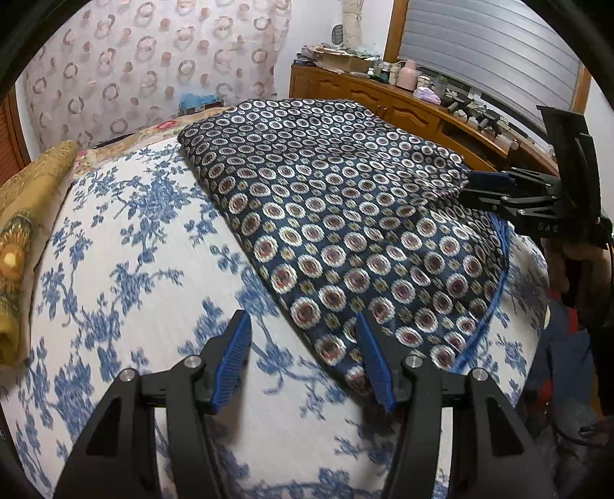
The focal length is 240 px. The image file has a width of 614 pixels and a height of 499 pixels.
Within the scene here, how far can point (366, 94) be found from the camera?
1.259 metres

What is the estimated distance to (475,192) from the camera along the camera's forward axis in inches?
6.82

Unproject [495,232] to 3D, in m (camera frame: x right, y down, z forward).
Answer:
(0.207, -0.026, 0.194)

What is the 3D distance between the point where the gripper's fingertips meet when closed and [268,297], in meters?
0.027

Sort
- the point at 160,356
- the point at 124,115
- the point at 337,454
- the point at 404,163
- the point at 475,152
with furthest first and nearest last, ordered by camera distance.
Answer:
1. the point at 124,115
2. the point at 475,152
3. the point at 404,163
4. the point at 160,356
5. the point at 337,454

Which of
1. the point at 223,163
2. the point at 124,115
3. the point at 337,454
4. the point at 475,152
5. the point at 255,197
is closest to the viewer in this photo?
the point at 337,454

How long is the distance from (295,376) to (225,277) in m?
0.077

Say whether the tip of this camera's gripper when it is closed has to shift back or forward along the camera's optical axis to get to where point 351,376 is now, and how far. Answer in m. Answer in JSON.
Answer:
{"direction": "back", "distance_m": 0.020}

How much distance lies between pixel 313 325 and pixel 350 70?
182.0cm

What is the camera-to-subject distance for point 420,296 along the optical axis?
0.452 feet

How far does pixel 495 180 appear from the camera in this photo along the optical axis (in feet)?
0.643

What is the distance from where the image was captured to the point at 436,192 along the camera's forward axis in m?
0.201

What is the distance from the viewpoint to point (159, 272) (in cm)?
14.5

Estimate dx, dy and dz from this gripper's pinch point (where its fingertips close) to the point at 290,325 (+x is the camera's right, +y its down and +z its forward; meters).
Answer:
(-0.008, 0.006, 0.003)

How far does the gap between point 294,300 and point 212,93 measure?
209.2cm

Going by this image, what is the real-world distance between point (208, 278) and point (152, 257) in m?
0.053

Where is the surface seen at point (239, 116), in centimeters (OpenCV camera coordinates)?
(-8.3, -17.4, 25.3)

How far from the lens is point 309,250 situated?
0.156m

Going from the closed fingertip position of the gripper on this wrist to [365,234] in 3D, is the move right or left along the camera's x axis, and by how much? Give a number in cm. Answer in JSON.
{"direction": "right", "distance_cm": 4.4}

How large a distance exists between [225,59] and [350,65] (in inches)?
39.45

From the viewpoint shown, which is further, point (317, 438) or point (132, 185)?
point (132, 185)

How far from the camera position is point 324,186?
208 millimetres

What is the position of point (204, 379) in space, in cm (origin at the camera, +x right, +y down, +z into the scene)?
(-3.4, 4.3, 6.8)

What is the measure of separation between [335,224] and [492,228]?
18.5cm

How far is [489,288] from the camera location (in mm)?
132

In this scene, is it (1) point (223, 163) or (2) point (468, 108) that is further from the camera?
(2) point (468, 108)
